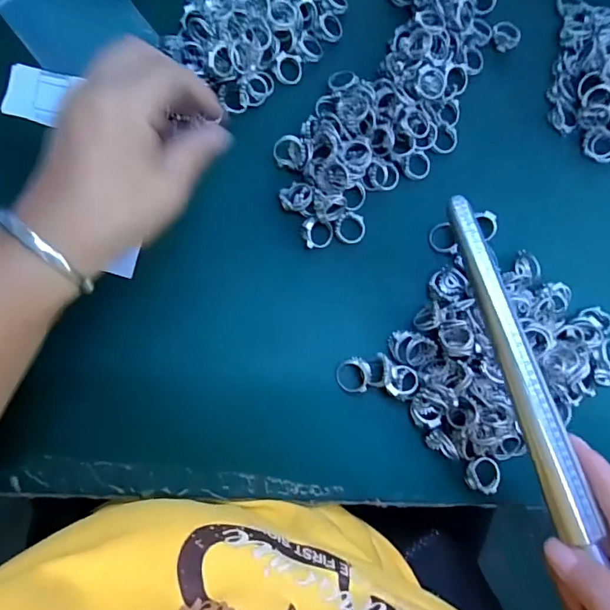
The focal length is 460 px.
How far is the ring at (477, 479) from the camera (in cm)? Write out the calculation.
Endpoints: (485, 456), (485, 495)
Actual span ≈ 2.6 cm
Span in the image = 495 − 456 = 39 px
Depth = focal length × actual span ÷ span in the image = 460 × 2.6 ÷ 39 = 30.7 cm
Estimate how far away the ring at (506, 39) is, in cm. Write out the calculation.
Endpoints: (504, 21), (504, 52)
Actual span ≈ 2.4 cm
Span in the image = 52 − 21 = 31 px
Depth = focal length × actual span ÷ span in the image = 460 × 2.4 ÷ 31 = 35.6 cm
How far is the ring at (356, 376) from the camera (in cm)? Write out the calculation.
Endpoints: (335, 375), (372, 375)
Actual span ≈ 2.4 cm
Span in the image = 372 − 335 = 37 px
Depth = focal length × actual span ÷ span in the image = 460 × 2.4 ÷ 37 = 29.8 cm
